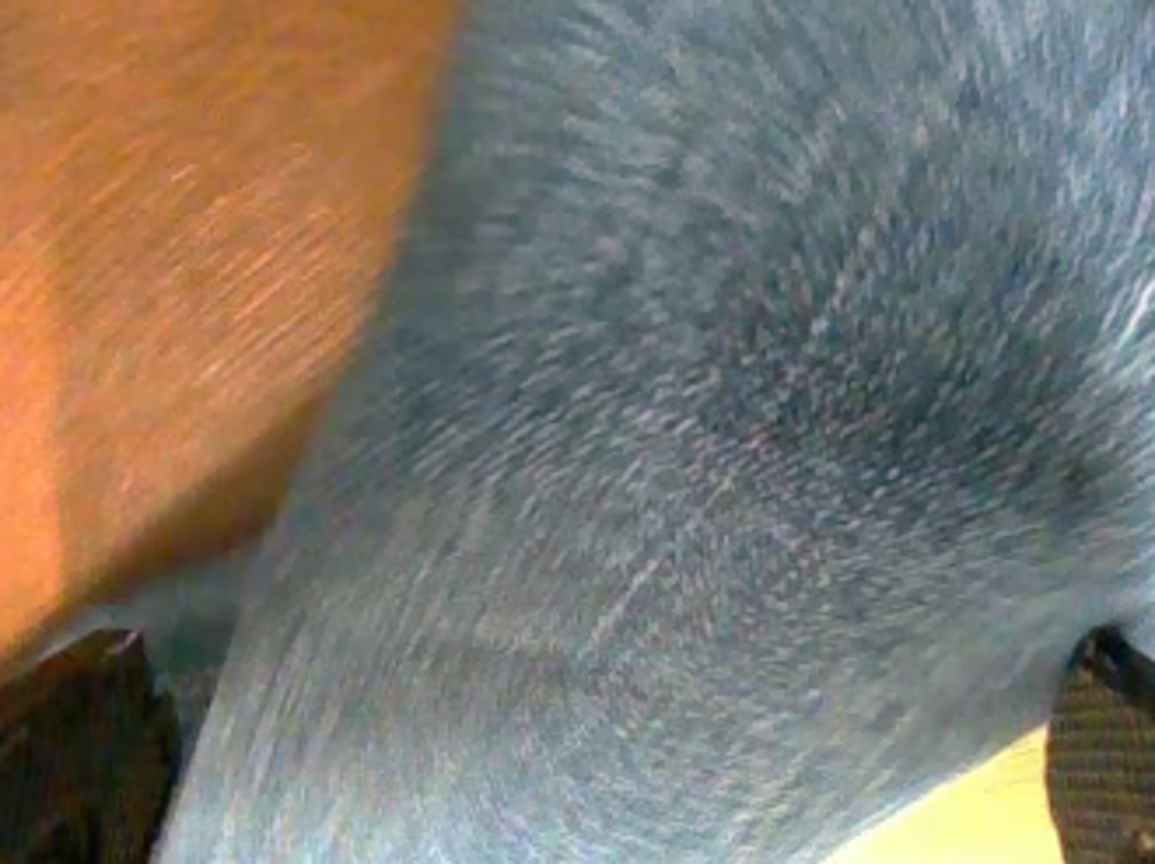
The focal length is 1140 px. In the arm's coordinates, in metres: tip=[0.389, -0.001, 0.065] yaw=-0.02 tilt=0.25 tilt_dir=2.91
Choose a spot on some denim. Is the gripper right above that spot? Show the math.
Denim: pixel (1083, 197)
Spot straight below the gripper: (728, 361)
Offset right in the picture ≈ 0.042 m
Offset up in the picture ≈ 0.026 m
Picture right, in the arm's axes = (cos(yaw), sin(yaw)) = (cos(-0.02), sin(-0.02)) = (1.000, -0.020)
Picture up, in the arm's axes = (-sin(yaw), cos(yaw)) = (0.020, 1.000)
Move = offset right · picture right + offset up · picture up = 0.042 · (1.000, -0.020) + 0.026 · (0.020, 1.000) = (0.043, 0.025) m
New position = tip + move = (0.389, -0.001) + (0.043, 0.025) = (0.432, 0.024) m
Length of the move = √(0.043² + 0.025²) = 0.050 m
Lined up (within 0.02 m)? 0.050 ≥ 0.02, so no
